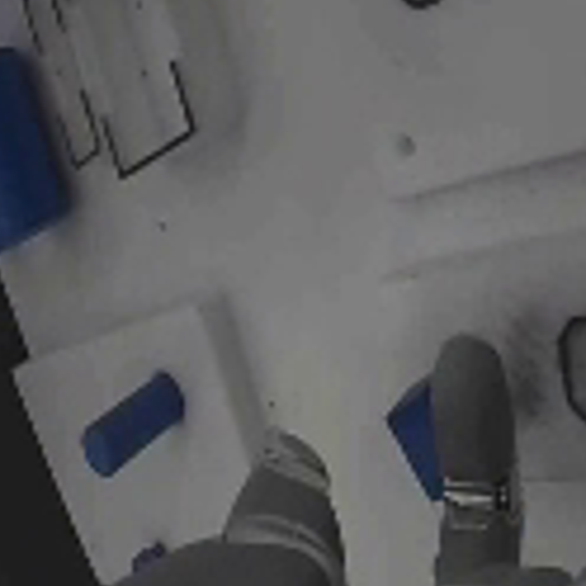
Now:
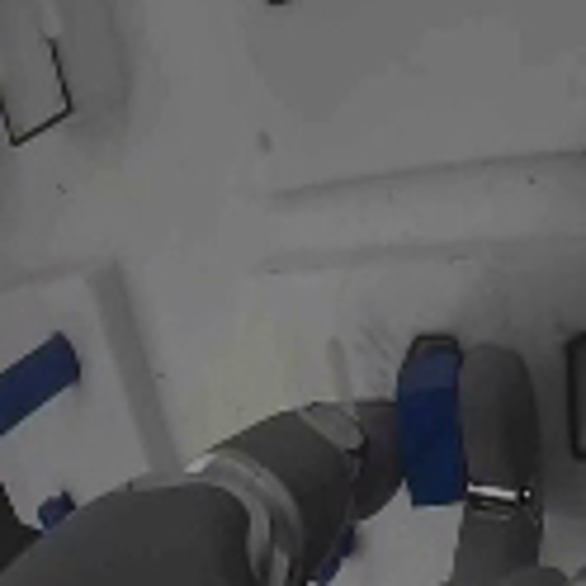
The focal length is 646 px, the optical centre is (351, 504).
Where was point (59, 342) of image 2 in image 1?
[161, 381]
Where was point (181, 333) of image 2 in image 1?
[299, 358]
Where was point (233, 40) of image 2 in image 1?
[368, 49]
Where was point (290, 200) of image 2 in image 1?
[426, 205]
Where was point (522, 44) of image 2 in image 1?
out of view
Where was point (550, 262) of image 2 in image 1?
out of view
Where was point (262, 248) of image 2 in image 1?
[394, 257]
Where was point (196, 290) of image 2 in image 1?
[317, 311]
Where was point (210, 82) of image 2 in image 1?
[337, 96]
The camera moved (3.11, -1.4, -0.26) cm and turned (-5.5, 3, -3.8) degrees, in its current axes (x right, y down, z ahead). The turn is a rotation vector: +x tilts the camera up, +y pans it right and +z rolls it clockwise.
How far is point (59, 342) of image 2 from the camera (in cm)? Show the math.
In image 1: (161, 381)
Lens distortion: too large to triangulate
Depth by eye ~ 21.9 cm
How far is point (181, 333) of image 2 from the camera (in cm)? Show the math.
In image 1: (299, 358)
Lens distortion: too large to triangulate
Depth by eye ~ 20.5 cm
